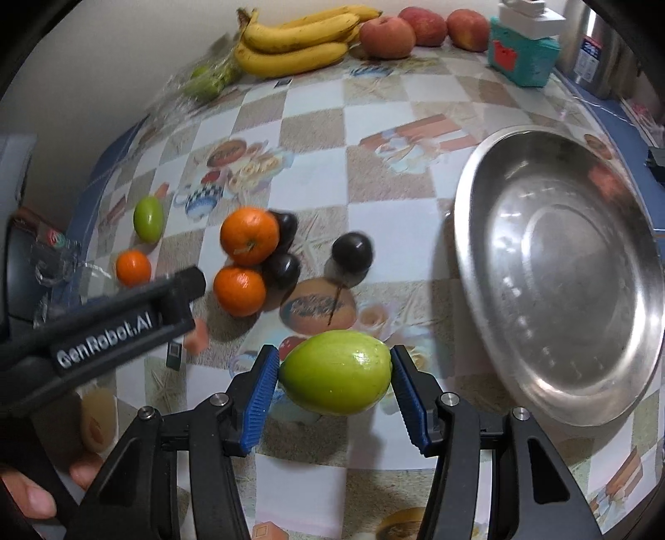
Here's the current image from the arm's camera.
Input: At what distance from the camera does the green mango at 336,373 appear?
Output: Somewhere near 9.1 centimetres.
Input: What is the distance between the camera and the spot at 406,221?
Output: It's roughly 16.6 centimetres from the lens.
Input: Can you see whether the spot at 419,349 or the spot at 250,328 is farther from the camera?
Output: The farther one is the spot at 250,328.
Input: How far does the spot at 539,208 lie from the point of view of this shot?
Output: Roughly 14.2 centimetres.
Input: How far back from the lens is the spot at 441,112?
Output: That's 18.2 centimetres.
